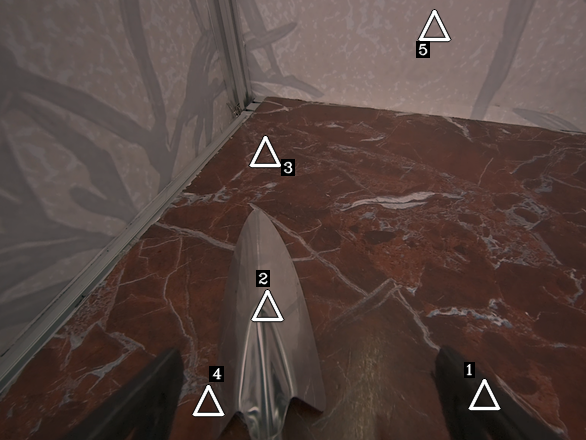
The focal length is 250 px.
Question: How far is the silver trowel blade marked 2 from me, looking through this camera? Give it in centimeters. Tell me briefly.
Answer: The range from the camera to the silver trowel blade marked 2 is 16.6 centimeters.

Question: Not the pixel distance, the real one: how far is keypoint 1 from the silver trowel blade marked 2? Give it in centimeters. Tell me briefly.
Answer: Measured in 3D, the distance from keypoint 1 to the silver trowel blade marked 2 is 12.1 centimeters.

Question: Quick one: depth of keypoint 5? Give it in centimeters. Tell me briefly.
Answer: The z-distance from the camera to keypoint 5 is 32.5 centimeters.

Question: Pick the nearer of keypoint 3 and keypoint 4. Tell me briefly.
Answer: For keypoint 3 versus keypoint 4, closer to the camera is keypoint 4.

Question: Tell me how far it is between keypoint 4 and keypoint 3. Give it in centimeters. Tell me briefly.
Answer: The distance of keypoint 4 from keypoint 3 is about 24.7 centimeters.

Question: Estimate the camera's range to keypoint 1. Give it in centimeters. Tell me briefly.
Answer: Keypoint 1 sits 6.6 centimeters from the camera.

